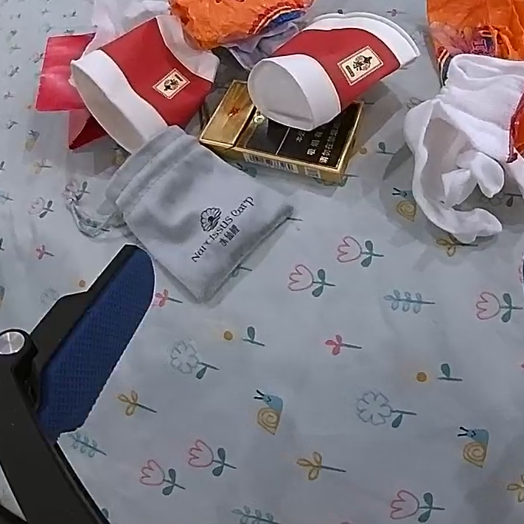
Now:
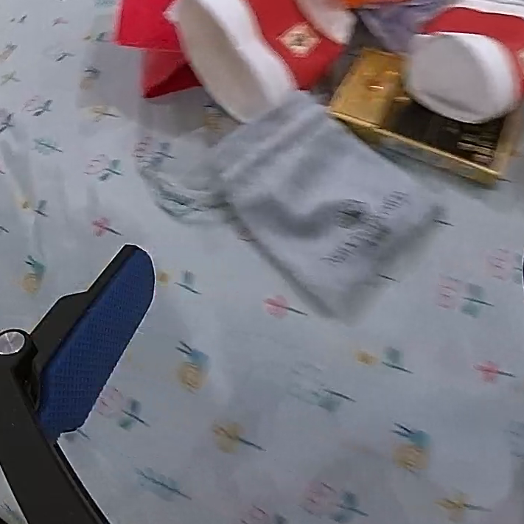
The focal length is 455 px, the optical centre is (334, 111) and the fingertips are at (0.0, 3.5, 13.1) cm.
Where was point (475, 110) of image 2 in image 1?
[309, 120]
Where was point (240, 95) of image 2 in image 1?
[123, 137]
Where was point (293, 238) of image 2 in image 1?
[170, 243]
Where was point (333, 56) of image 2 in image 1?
[205, 92]
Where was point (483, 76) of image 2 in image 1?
[301, 90]
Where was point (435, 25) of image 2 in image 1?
[279, 51]
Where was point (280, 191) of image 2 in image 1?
[155, 208]
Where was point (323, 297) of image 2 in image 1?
[191, 287]
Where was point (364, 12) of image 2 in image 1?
[231, 50]
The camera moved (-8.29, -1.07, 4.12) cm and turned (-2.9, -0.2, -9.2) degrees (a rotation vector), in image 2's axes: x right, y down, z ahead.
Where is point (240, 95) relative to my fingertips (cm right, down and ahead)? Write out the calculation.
Same point in image 1: (123, 137)
Lens distortion: too large to triangulate
Depth by eye ≈ 22.5 cm
Right of the camera = (x - centre x) × depth / focal length = (240 - 334) × 22.5 / 455 = -4.6 cm
Down from the camera = (y - centre y) × depth / focal length = (95 - 111) × 22.5 / 455 = -0.8 cm
From the fingertips = (right, down, depth) - fingertips = (-4.6, -0.8, 22.5) - (0.0, 3.5, 13.1) = (-4.6, -4.3, 9.4) cm
Between the fingers? no
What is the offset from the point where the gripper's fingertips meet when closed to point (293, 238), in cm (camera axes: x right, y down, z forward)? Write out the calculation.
Same point in image 1: (170, 243)
Lens distortion: too large to triangulate
Depth by eye ≈ 19.6 cm
Right of the camera ≈ -1.8 cm
Down from the camera ≈ 5.7 cm
From the fingertips = (right, down, depth) - fingertips = (-1.8, 5.7, 19.6) - (0.0, 3.5, 13.1) = (-1.8, 2.2, 6.5) cm
Between the fingers? no
